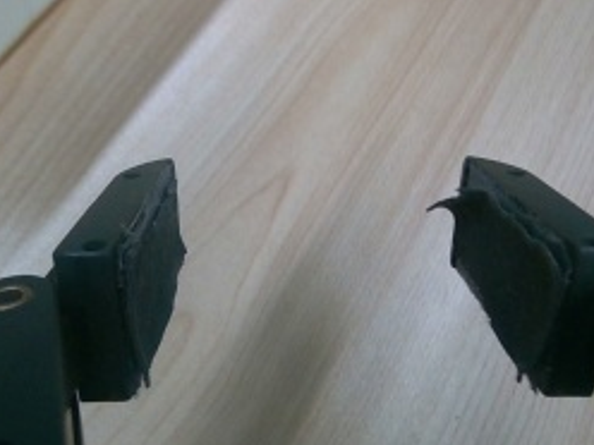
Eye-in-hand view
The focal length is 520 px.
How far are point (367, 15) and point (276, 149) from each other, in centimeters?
My estimate is 6.0 centimeters.
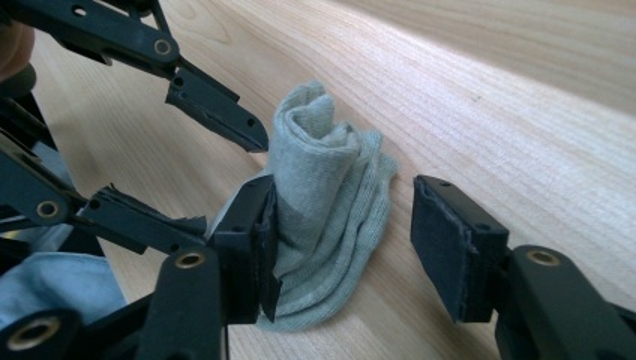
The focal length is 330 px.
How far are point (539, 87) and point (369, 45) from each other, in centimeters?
My estimate is 7.1 centimeters.
